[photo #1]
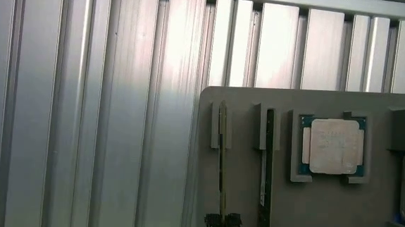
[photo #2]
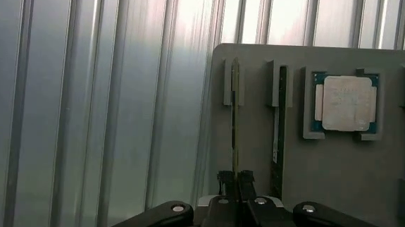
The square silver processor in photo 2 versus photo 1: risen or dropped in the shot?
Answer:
Risen.
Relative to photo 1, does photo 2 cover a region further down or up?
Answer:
Down.
